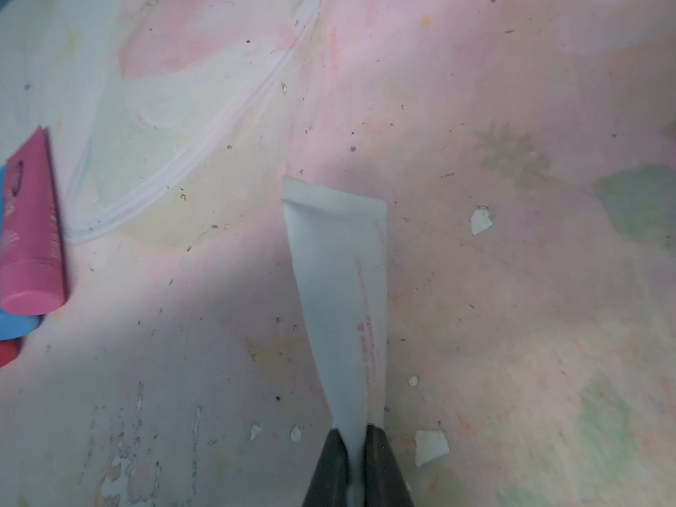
Question: Hey, which is nearer the camera, pixel (641,234) or pixel (158,128)?
Answer: pixel (641,234)

Question: Give the 3D distance separating pixel (158,128) and pixel (151,254).
Answer: 82 mm

Question: Camera-to-pixel (583,151) range?
Answer: 115 mm

Question: Can you measure pixel (641,234) to pixel (159,36)?
Answer: 306 mm

Question: Please determine how far apart pixel (533,369) and pixel (583,151) are.
Answer: 88 mm

Question: Depth estimate for pixel (151,254), please.
Answer: 183 mm

